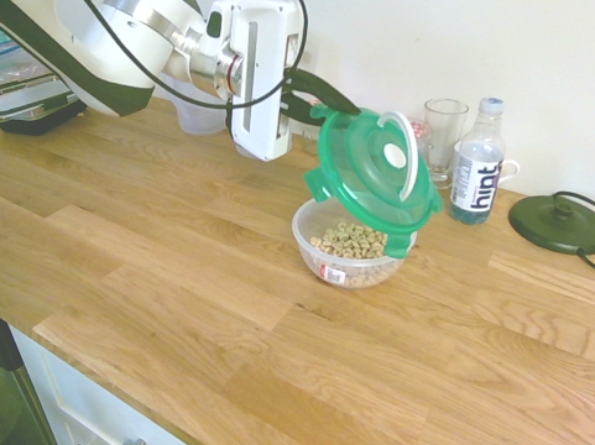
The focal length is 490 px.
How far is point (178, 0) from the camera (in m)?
0.577
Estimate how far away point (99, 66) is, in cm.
53.0
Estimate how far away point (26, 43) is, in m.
0.462
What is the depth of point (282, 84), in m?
0.582
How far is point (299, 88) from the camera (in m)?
0.568
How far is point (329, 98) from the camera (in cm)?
54.8
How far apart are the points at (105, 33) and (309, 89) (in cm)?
24.1
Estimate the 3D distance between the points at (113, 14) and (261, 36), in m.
0.170
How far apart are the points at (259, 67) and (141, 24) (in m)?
0.142
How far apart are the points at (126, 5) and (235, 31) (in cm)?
12.5
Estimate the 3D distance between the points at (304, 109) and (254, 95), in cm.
7.4
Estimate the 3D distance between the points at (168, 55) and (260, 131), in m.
0.146
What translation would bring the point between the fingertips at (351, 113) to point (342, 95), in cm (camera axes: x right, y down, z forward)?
-1.1, -2.1, 0.7
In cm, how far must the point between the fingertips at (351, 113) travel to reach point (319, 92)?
4.4
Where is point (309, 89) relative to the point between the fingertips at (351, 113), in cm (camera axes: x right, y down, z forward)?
-4.7, -2.8, 0.9
